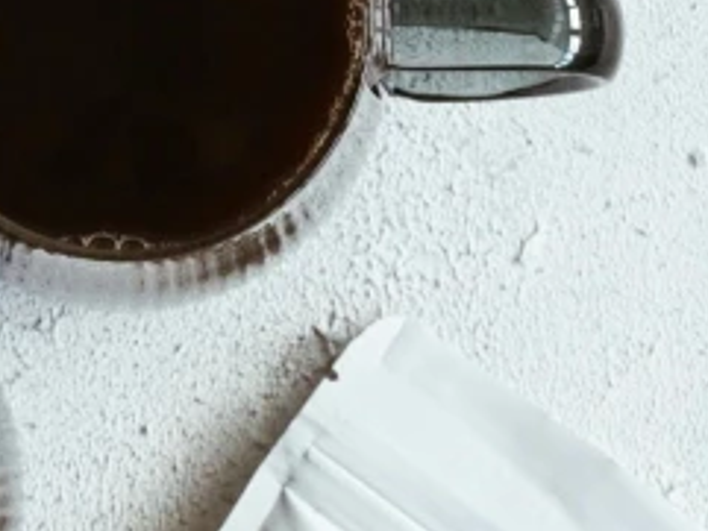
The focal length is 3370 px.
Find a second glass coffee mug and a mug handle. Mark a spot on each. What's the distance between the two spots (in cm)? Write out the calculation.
Second glass coffee mug: at (171, 30), depth ≈ 56.0 cm
Mug handle: at (495, 36), depth ≈ 53.6 cm
Offset across the image ≈ 5.0 cm
Depth offset = 56.0 − 53.6 = 2.4 cm
Distance = √(offset across the image² + depth offset²) = √(5.0² + 2.4²) = 5.5 cm
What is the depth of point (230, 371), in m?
0.605
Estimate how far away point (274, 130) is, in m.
0.562
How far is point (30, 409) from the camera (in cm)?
60.5
